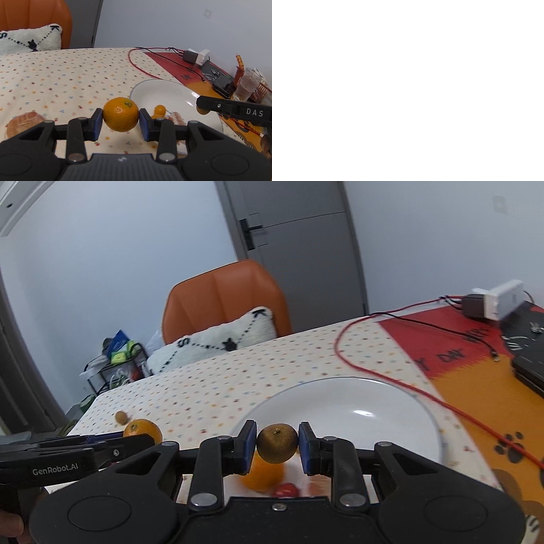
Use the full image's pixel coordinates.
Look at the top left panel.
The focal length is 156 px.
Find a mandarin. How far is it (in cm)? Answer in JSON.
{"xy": [120, 114], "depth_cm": 14.0}
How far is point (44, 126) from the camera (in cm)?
8.7
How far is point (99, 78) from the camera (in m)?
0.378
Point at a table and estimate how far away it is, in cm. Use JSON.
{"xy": [44, 69], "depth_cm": 35.1}
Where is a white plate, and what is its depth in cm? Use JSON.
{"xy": [167, 90], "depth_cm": 35.6}
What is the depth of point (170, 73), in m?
0.504
